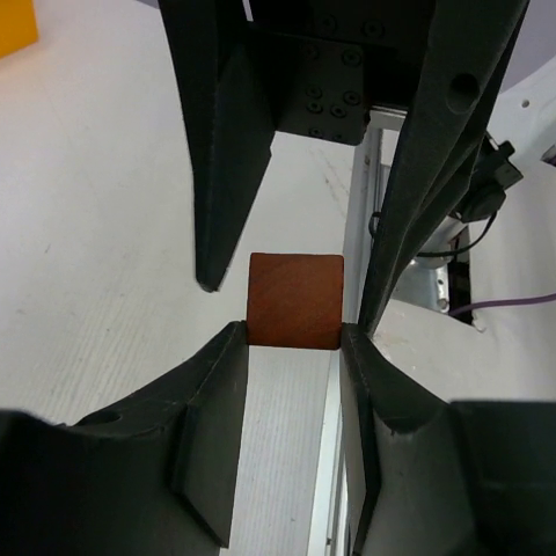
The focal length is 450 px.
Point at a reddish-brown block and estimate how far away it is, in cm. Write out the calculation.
Position in the image: (295, 290)
Edges: (248, 299), (342, 302)
Span in the image = √((342 − 248)² + (302 − 299)²) = 94 px
Physical span ≈ 3.1 cm
Distance = focal length × physical span / span in the image = 450 × 3.1 / 94 = 14.8 cm
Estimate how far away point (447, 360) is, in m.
0.484
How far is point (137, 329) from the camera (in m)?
0.395
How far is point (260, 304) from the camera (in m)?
0.150
